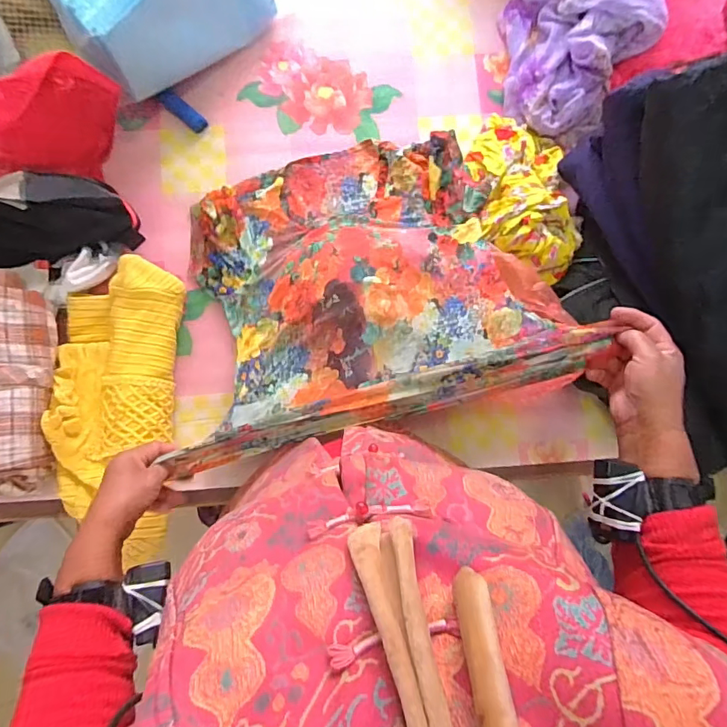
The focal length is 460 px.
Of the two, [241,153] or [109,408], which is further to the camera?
[241,153]

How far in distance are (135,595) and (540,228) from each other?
2.253 feet

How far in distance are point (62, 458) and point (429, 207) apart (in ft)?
2.174

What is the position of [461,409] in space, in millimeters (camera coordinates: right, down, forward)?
(150, 70, 701)

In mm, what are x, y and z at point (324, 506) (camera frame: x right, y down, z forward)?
(-27, 99, 319)

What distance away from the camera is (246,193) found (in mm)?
744

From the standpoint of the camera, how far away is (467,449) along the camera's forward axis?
718 mm

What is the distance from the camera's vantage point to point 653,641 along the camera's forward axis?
0.212m

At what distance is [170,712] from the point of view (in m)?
0.212

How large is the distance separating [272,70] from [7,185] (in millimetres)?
446

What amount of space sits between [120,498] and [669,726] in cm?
46.7

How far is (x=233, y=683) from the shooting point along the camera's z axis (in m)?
0.224

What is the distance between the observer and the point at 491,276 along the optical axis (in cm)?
65.1

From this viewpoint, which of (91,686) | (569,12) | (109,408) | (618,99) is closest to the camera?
(91,686)

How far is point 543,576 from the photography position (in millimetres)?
242

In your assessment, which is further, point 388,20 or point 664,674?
point 388,20

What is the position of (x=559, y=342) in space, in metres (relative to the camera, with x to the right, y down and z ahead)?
(0.209, -0.022, 0.492)

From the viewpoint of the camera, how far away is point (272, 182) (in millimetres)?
751

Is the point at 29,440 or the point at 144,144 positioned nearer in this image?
the point at 29,440

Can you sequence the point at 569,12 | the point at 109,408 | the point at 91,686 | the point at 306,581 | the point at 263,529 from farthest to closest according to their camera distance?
1. the point at 569,12
2. the point at 109,408
3. the point at 91,686
4. the point at 263,529
5. the point at 306,581

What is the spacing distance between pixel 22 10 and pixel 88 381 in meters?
0.614

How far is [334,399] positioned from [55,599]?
31.5 cm

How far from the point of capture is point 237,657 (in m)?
0.234
